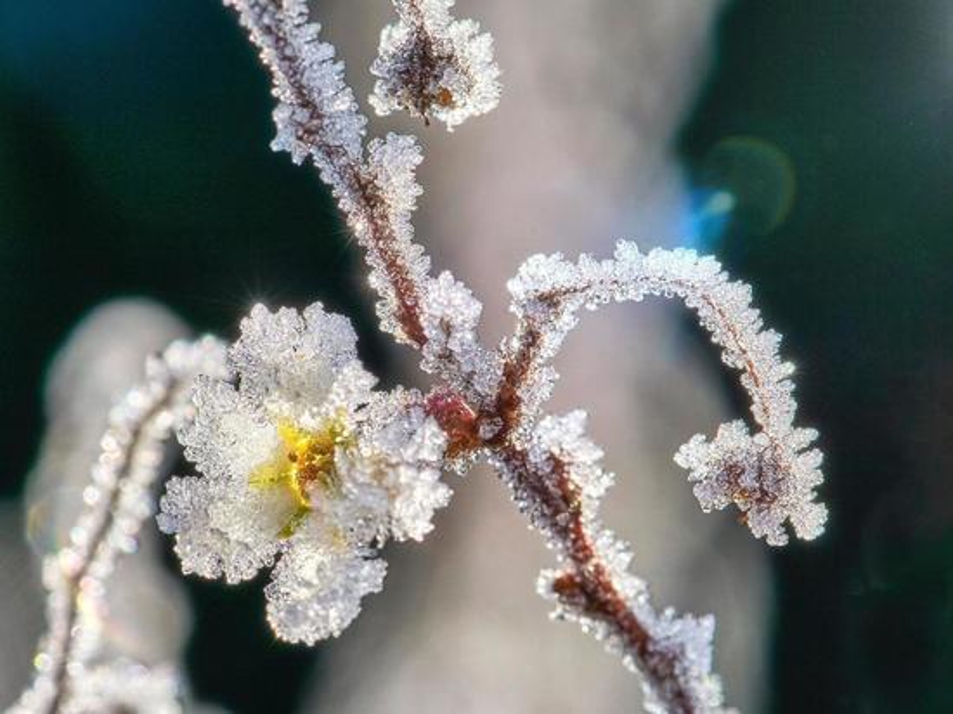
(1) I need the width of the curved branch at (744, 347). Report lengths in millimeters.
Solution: 11 mm
